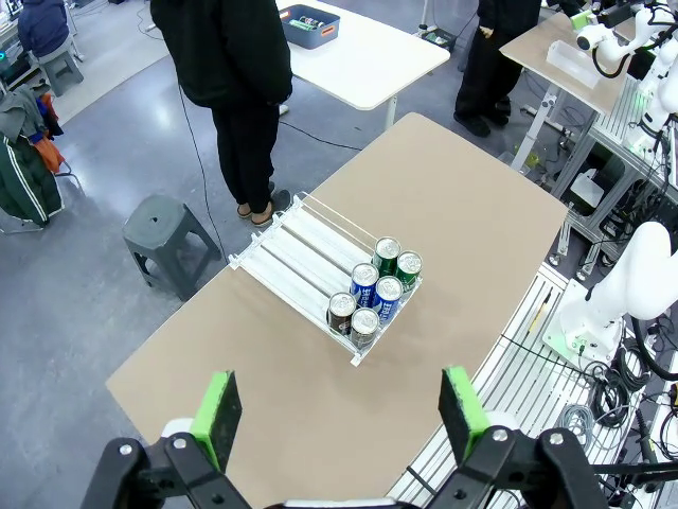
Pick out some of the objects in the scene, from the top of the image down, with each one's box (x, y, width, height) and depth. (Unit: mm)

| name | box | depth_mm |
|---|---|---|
| white table | [276, 0, 174, 129] | 1334 |
| blue plastic bin | [280, 4, 60, 46] | 1341 |
| white table | [500, 13, 126, 158] | 1515 |
| clear plastic container | [547, 40, 55, 49] | 1406 |
| gray plastic stool | [38, 50, 46, 46] | 2588 |
| white wire rack | [229, 193, 193, 173] | 899 |
| gray plastic stool | [123, 195, 98, 106] | 1474 |
| green beverage can | [372, 238, 28, 39] | 749 |
| green beverage can | [395, 251, 27, 43] | 735 |
| blue beverage can | [351, 263, 28, 45] | 719 |
| white wire rack | [388, 264, 244, 245] | 890 |
| blue beverage can | [372, 276, 31, 47] | 706 |
| silver beverage can | [327, 293, 30, 43] | 704 |
| silver beverage can | [351, 309, 28, 42] | 692 |

